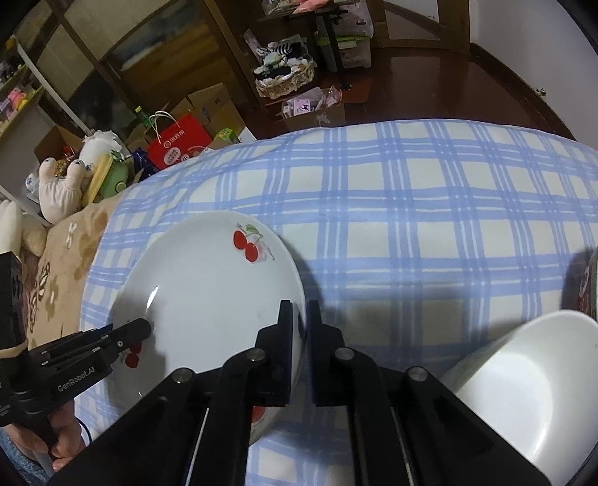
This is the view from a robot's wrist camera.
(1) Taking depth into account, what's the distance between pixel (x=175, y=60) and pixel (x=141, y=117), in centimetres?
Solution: 37.2 cm.
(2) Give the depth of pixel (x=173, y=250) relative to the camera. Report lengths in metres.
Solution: 0.195 m.
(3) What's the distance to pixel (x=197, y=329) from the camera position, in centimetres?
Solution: 16.9 cm.
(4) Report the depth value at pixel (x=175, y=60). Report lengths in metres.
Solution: 0.833 m.
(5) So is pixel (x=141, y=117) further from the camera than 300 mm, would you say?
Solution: Yes.
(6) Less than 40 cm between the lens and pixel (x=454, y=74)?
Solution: No.
